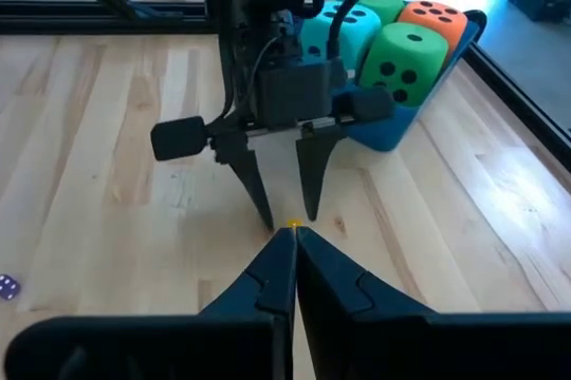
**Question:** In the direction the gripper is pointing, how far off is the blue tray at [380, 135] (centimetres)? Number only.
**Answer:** 27

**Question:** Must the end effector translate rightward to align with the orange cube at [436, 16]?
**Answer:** Yep

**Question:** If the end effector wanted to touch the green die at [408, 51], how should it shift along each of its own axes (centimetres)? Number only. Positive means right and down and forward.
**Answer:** [14, -6, 30]

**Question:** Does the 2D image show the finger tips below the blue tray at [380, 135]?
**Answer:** Yep

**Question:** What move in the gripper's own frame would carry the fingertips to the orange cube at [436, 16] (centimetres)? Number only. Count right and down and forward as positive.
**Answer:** [19, -11, 37]

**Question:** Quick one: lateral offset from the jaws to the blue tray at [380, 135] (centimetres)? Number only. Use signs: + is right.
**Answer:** 11

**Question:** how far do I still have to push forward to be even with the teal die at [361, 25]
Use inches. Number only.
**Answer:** 13

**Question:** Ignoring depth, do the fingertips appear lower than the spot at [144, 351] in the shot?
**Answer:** Nope

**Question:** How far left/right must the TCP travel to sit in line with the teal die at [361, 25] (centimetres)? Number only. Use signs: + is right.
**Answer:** 9

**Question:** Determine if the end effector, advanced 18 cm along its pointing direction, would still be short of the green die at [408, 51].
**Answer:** Yep

